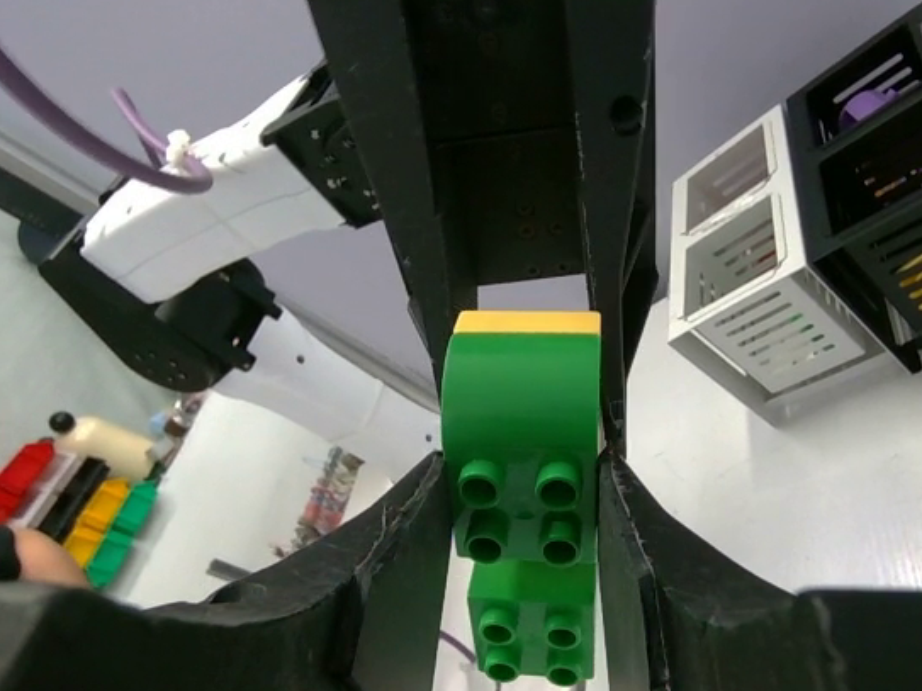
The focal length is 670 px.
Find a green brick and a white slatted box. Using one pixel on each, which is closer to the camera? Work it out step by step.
Green brick: at (518, 393), depth ≈ 13.2 cm
White slatted box: at (756, 321), depth ≈ 44.4 cm
Compare the depths: 13.2 < 44.4
Closer to the camera: green brick
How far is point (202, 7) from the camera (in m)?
0.605
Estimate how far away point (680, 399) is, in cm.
62.8
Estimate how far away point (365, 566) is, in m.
0.084
